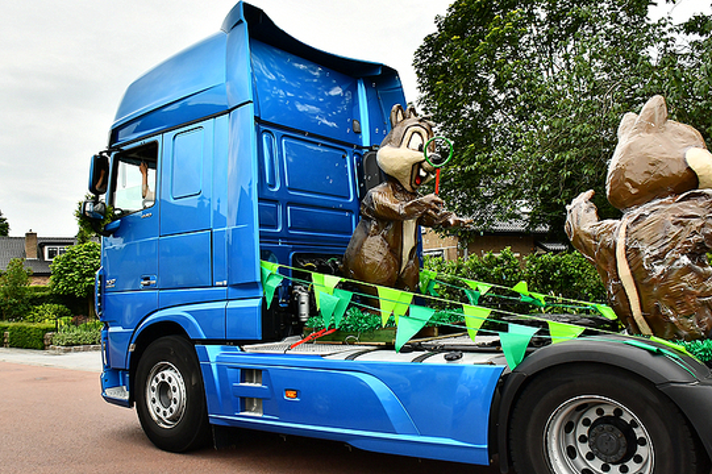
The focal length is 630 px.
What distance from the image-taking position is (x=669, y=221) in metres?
3.78

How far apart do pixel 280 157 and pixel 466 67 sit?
14.1 m

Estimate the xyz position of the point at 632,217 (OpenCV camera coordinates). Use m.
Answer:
(1.72, -0.12, 3.94)

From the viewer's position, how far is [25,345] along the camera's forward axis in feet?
63.3

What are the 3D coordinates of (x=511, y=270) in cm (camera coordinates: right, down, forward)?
(231, 50, 940)

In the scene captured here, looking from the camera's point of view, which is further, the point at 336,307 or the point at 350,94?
the point at 350,94

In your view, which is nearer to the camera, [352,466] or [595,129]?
[352,466]

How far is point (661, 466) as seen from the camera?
10.1 feet

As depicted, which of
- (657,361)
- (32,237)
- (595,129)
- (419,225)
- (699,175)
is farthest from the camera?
(32,237)

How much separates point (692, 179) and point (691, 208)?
221mm

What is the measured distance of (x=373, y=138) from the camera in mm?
6292

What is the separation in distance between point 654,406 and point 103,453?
15.2 feet

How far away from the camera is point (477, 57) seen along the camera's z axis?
1739cm

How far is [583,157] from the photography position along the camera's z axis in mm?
12302

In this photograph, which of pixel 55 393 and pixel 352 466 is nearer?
pixel 352 466

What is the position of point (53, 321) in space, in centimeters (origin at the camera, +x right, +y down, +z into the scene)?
(-1024, 287, 2103)

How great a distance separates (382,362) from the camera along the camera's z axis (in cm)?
393

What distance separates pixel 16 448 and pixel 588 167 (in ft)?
34.0

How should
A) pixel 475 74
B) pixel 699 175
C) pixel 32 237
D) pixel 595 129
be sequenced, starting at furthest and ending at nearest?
pixel 32 237
pixel 475 74
pixel 595 129
pixel 699 175

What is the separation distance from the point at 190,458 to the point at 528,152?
32.1ft

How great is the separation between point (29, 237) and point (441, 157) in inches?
1926

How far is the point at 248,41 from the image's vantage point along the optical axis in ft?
16.7

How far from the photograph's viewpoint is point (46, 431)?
22.3ft
